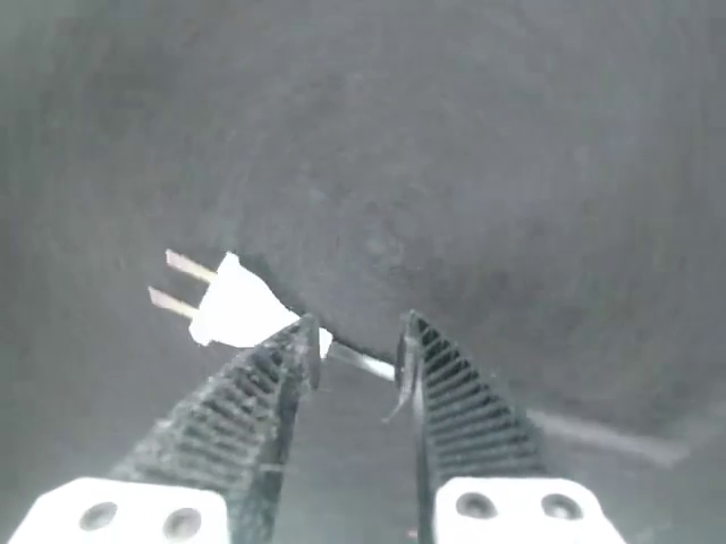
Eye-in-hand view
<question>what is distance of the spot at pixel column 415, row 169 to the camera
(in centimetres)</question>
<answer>14.3 cm</answer>
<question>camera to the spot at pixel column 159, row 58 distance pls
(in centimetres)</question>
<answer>13.6 cm</answer>
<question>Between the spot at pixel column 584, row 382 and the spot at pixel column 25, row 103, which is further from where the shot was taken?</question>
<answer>The spot at pixel column 584, row 382</answer>
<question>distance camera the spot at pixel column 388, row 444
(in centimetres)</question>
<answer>17.3 cm</answer>
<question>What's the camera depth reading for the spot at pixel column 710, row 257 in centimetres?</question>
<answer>14.9 cm</answer>
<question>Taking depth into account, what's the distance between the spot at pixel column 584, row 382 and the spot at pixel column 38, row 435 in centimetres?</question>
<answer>18.3 cm</answer>
